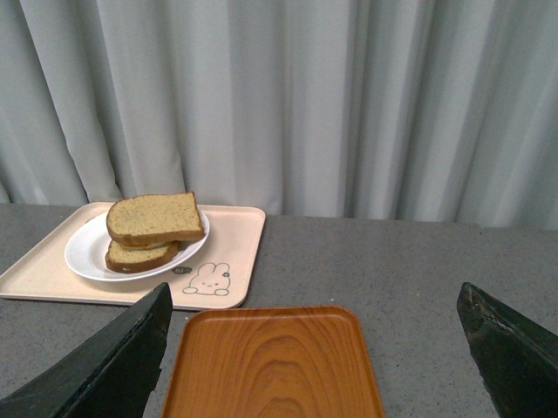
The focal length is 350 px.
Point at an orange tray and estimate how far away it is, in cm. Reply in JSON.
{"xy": [275, 361], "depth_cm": 40.1}
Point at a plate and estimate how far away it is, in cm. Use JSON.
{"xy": [88, 244], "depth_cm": 59.8}
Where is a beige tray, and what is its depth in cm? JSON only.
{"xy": [41, 276], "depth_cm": 53.7}
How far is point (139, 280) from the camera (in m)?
0.52
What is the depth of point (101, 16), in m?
0.50
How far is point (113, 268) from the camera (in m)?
0.52
